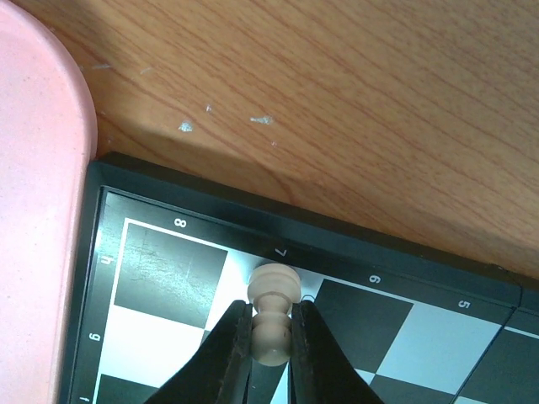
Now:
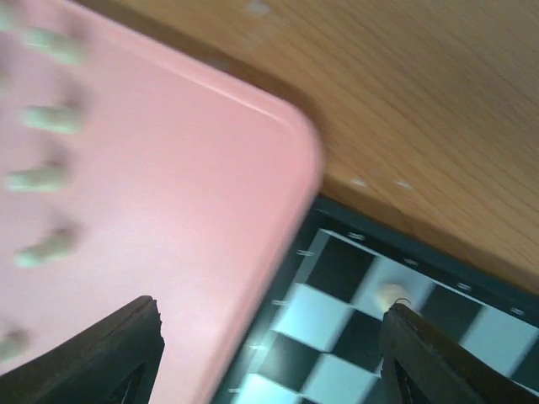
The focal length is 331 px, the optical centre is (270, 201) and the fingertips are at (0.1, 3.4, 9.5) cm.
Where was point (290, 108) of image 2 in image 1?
out of view
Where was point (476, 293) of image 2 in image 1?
[399, 287]
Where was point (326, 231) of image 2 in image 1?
[130, 220]
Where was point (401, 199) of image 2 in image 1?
[264, 147]
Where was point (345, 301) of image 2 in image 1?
[200, 325]
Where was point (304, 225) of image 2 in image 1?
[83, 217]
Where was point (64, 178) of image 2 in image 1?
out of view
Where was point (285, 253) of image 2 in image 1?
[73, 264]
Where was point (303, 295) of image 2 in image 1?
[120, 323]
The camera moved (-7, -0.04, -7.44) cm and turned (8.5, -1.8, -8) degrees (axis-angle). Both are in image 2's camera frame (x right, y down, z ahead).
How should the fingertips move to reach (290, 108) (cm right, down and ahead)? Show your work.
Match in image 1: out of view, so can't triangulate
Depth ≈ 16.7 cm
Right of the camera = (x - centre x) * depth / focal length = (290 - 270) * 16.7 / 331 = 1.0 cm
Down from the camera = (y - centre y) * depth / focal length = (108 - 201) * 16.7 / 331 = -4.7 cm
Offset = (right, down, depth) - fingertips = (1.0, -4.7, 16.7) - (0.1, 3.4, 9.5) = (0.9, -8.1, 7.2) cm
Is that point where the fingertips would close? no
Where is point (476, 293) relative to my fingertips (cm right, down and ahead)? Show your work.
Match in image 1: (399, 287)
Lens distortion: small
With the camera's turn undone = (399, 287) rotated by (-8.5, 1.8, 8) degrees = (401, 363)
Disparity in x = 401 - 476 = -75 px
Pixels from centre = 401 - 270 = 131 px
Depth = (focal length * move right - pixels from centre * move ahead) / disparity = (331 * (-7) - 131 * (-7.44)) / (-75) = (-2317 - (-974.64)) / (-75) = -1342.36 / (-75) = 17.9 cm
Right of the camera ≈ 11.3 cm
Down from the camera ≈ 5.0 cm
Offset = (right, down, depth) - fingertips = (11.3, 5.0, 17.9) - (0.1, 3.4, 9.5) = (11.2, 1.6, 8.4) cm
Is that point where the fingertips would close? no
